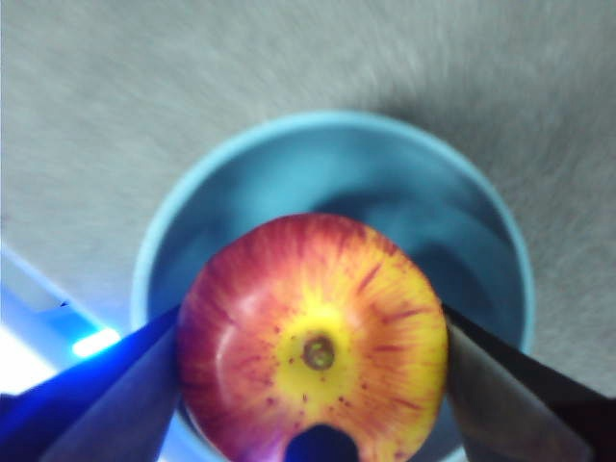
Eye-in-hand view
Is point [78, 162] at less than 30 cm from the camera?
yep
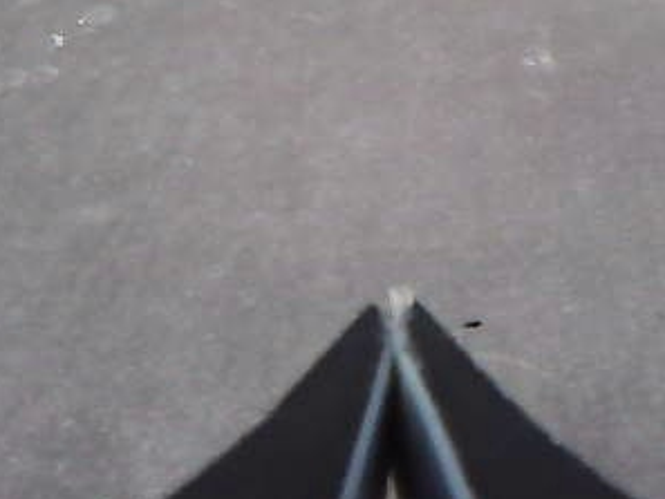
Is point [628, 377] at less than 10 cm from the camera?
nope
